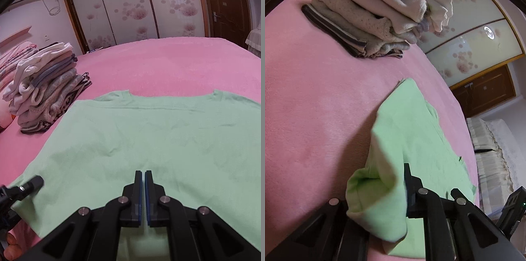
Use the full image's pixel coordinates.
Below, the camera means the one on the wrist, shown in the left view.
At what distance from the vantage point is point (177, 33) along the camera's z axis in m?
1.373

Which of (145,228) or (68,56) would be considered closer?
(145,228)

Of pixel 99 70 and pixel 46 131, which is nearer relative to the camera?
pixel 46 131

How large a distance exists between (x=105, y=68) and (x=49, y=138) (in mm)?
411

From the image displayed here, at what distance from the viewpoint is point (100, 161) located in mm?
171

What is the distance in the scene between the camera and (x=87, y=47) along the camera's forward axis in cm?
194.8

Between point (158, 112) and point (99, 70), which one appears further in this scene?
point (99, 70)

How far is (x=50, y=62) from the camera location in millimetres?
273

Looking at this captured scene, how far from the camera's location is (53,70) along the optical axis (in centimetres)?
28.3

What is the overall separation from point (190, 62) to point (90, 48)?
2.310m

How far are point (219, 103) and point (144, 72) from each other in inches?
9.32

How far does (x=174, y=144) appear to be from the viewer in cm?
15.7

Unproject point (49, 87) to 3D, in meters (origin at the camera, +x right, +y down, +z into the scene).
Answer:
(-0.230, -0.125, 0.291)

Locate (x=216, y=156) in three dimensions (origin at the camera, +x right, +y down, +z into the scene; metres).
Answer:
(0.104, 0.030, 0.126)

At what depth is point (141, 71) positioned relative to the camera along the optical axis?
367mm

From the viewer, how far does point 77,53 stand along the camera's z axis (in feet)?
6.240

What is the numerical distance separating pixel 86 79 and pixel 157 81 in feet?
0.875
